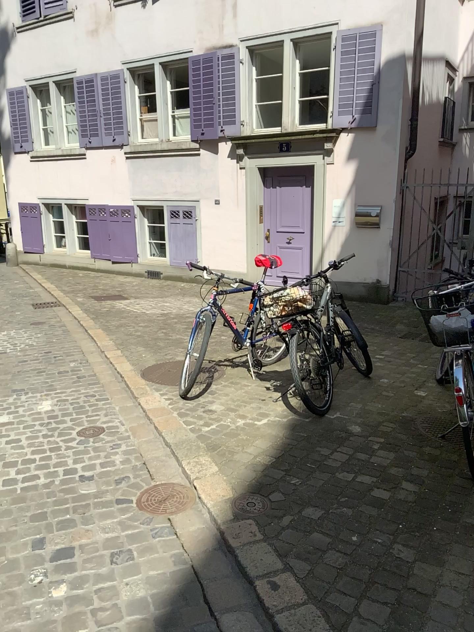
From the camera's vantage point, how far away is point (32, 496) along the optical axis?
268 cm

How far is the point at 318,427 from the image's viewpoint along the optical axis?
3428 mm

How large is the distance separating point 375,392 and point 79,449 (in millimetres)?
2272

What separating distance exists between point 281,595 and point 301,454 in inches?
44.8

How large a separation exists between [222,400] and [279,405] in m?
0.41

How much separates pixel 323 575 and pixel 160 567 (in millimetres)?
653

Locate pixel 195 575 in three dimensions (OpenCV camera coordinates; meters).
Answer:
(-0.17, 1.04, 2.10)

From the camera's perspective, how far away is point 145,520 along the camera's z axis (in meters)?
2.46

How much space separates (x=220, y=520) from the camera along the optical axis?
95.8 inches

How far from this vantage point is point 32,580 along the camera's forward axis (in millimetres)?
2080

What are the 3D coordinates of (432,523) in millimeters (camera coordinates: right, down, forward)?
(885, 954, 2408)

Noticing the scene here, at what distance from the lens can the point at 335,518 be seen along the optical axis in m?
2.41

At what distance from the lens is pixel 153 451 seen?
3123mm

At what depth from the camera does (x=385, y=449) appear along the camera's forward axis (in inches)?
124

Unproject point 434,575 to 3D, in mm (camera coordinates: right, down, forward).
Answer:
(765, 1016, 2055)

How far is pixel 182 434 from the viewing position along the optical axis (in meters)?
3.30
